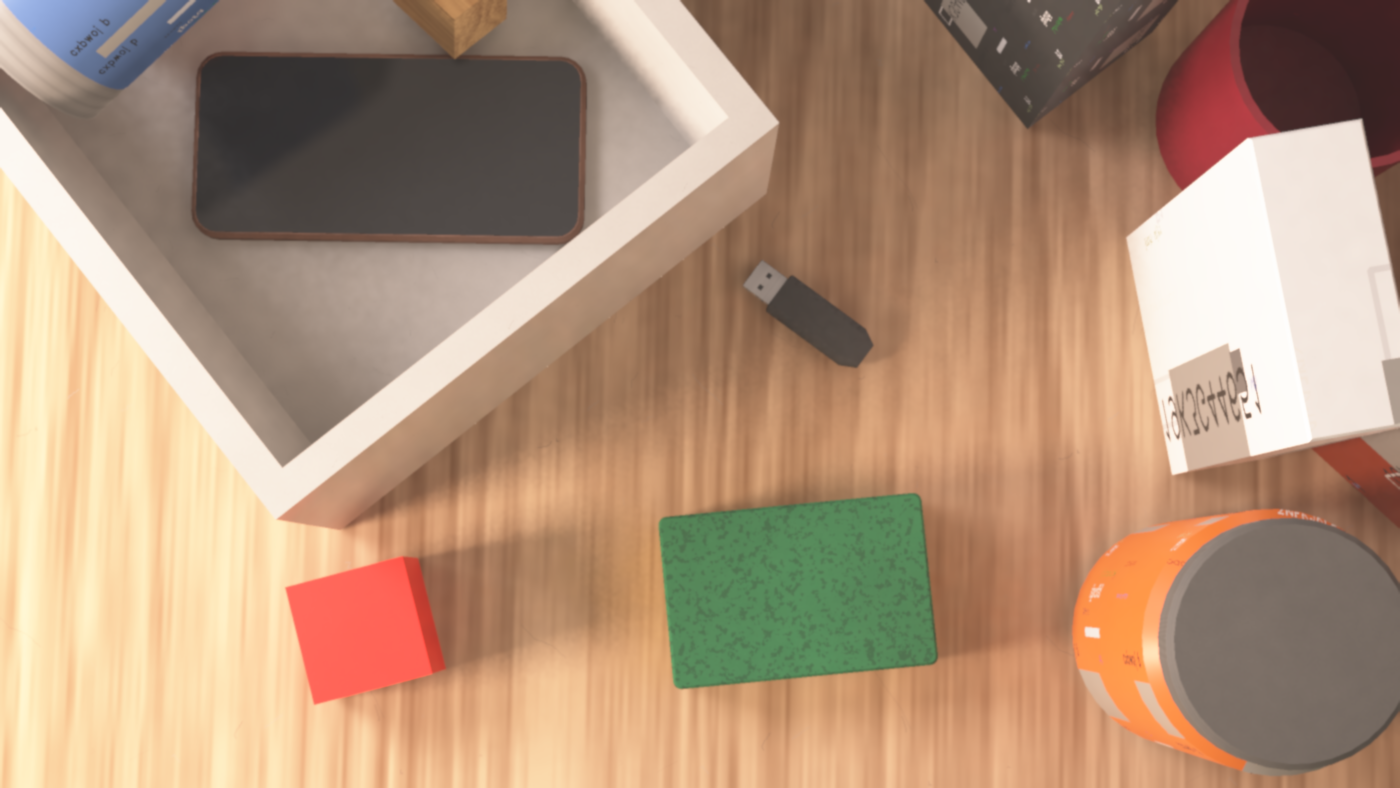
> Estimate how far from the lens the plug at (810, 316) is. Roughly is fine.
Roughly 0.77 metres from the viewpoint.
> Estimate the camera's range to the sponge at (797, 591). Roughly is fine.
Approximately 0.74 metres.
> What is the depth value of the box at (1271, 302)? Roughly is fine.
It's 0.62 metres away.
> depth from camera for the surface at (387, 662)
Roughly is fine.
Depth: 0.73 metres.
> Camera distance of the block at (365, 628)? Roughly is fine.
I'd estimate 0.73 metres.
